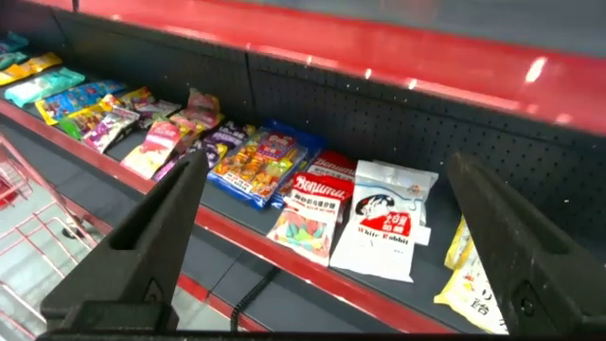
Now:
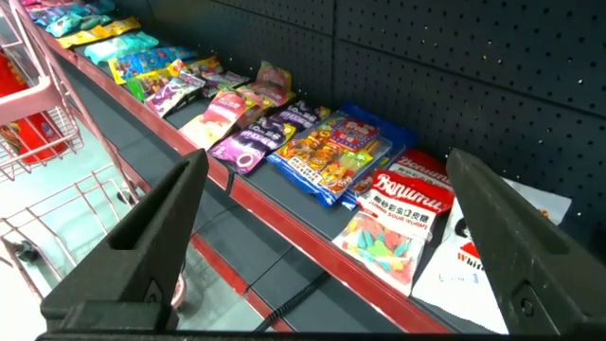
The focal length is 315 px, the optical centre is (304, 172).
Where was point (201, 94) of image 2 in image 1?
[137, 126]
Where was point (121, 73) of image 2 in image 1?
[51, 113]
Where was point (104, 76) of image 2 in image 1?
[33, 118]
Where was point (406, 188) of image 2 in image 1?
[318, 184]
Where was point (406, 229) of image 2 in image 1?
[321, 216]
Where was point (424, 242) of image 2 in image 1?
[335, 224]
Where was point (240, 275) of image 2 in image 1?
[199, 283]
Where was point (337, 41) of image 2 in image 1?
[253, 68]
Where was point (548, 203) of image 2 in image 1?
[419, 179]
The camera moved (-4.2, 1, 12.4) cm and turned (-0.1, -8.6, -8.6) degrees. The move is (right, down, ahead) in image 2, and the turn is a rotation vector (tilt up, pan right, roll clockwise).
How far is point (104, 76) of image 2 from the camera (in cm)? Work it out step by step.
In image 1: (33, 118)
Lens distortion: small
With the camera's turn undone = (33, 118) rotated by (0.1, 8.6, 8.6) degrees = (116, 91)
Shift in y = 91 - 76 = 15 px
Pixels from centre = 91 - 172 = -81 px
Depth = (focal length × move down - pixels from centre × move ahead) / shift = (315 × 1 - (-81) × 12.4) / 15 = (315 - (-1004.4)) / 15 = 1319.4 / 15 = 88.0 cm
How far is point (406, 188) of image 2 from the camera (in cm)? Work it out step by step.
In image 1: (318, 184)
Lens distortion: small
With the camera's turn undone = (318, 184) rotated by (0.1, 8.6, 8.6) degrees = (364, 189)
Shift in x = 364 - 406 = -42 px
Pixels from centre = 364 - 304 = 60 px
Depth = (focal length × move right - pixels from centre × move ahead) / shift = (315 × (-4.2) - 60 × 12.4) / (-42) = (-1323 - 744) / (-42) = -2067 / (-42) = 49.2 cm
